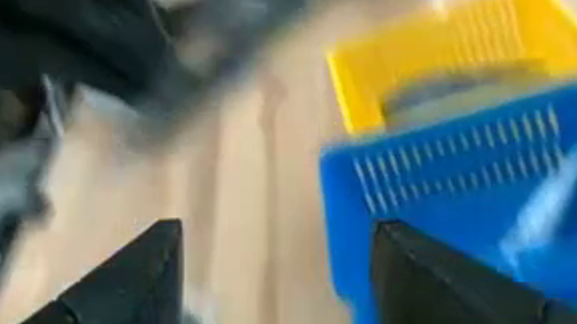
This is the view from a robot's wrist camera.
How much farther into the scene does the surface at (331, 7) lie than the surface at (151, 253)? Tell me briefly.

The surface at (331, 7) is 56.1 cm farther back.

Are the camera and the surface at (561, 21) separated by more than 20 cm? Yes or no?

Yes

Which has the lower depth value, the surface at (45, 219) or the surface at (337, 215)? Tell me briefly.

It looks like the surface at (337, 215) is nearer.

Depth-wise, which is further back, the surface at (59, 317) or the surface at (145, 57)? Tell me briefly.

The surface at (145, 57), I'd say.

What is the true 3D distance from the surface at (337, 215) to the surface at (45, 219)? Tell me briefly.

It's about 30.0 cm.

